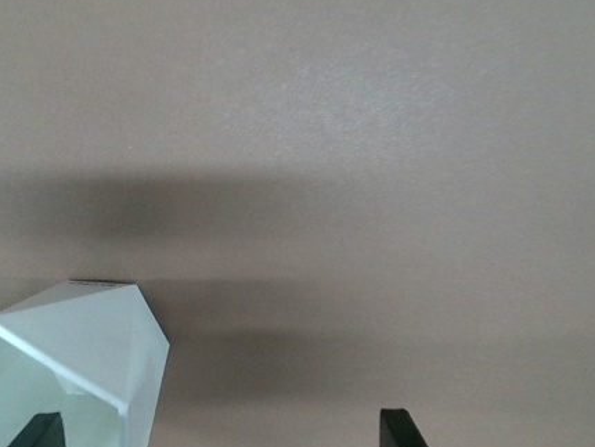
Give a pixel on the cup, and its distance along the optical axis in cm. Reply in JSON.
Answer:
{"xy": [90, 370], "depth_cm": 15.6}

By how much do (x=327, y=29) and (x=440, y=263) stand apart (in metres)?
0.112

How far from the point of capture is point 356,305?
0.242 meters

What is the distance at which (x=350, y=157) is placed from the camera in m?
0.233

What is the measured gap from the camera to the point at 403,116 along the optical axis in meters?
0.231

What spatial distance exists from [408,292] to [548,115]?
95 millimetres

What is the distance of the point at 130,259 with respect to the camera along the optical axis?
0.771ft

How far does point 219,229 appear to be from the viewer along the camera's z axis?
23.5cm

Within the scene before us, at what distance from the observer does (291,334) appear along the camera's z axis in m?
0.243

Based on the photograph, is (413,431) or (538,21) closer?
(413,431)

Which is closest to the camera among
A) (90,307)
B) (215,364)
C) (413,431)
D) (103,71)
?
(413,431)

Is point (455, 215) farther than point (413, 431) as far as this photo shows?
Yes

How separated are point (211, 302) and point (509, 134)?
148mm

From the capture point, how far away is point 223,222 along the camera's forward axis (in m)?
0.235

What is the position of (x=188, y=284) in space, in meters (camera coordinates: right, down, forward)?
(-0.049, 0.027, 0.238)

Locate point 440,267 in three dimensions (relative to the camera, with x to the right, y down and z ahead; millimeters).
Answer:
(63, 20, 241)

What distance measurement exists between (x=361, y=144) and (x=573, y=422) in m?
0.162

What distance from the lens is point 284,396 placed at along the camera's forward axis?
0.247 meters
